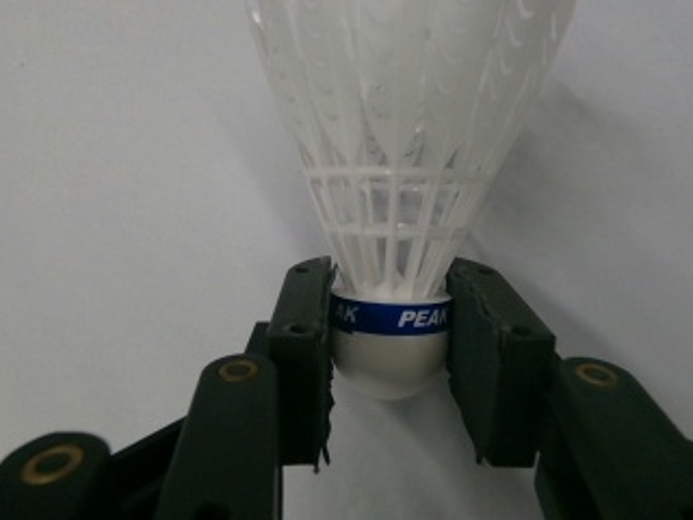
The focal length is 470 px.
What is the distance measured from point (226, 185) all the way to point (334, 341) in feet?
0.223

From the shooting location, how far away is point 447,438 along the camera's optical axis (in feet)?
0.350

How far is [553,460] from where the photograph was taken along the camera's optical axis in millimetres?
66

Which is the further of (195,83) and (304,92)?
(195,83)

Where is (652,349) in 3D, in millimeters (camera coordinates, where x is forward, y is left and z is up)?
(102, -67, -20)

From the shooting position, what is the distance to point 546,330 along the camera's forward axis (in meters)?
0.067

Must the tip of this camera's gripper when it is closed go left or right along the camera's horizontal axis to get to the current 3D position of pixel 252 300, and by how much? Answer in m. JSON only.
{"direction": "left", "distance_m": 0.032}

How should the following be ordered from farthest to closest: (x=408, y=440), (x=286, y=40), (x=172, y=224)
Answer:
1. (x=172, y=224)
2. (x=408, y=440)
3. (x=286, y=40)

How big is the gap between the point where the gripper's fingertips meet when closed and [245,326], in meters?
0.036

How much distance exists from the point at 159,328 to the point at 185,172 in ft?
0.143

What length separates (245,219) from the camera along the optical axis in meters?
0.125

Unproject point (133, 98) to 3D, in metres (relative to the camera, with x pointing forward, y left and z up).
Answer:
(0.140, 0.064, 0.048)

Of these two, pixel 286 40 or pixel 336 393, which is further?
pixel 336 393

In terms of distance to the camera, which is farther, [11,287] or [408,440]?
[11,287]

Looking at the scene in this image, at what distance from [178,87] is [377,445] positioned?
0.113 m

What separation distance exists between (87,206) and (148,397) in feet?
0.192

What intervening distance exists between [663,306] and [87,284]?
0.145 m

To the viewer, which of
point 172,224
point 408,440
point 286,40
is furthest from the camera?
point 172,224

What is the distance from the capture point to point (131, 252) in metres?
0.130

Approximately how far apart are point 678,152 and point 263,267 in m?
0.103

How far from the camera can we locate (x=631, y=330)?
4.09 inches

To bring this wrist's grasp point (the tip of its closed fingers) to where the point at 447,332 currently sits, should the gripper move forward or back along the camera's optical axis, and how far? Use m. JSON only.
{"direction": "back", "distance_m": 0.033}

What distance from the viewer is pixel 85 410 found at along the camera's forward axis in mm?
124

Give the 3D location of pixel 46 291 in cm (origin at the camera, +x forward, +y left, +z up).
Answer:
(13.3, 8.6, -0.9)

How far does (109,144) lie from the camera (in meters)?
0.138

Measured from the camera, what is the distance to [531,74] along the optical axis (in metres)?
0.064

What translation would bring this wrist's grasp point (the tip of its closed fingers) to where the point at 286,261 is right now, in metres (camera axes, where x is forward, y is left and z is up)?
(0.009, 0.023, 0.006)
